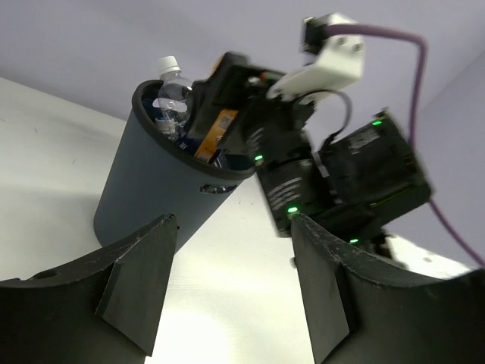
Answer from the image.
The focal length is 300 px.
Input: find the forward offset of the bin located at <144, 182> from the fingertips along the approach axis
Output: That'd be 144 millimetres.
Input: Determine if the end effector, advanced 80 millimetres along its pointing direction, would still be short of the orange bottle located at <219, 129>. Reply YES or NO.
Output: YES
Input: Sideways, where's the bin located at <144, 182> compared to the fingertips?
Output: My estimate is 113 millimetres to the left.
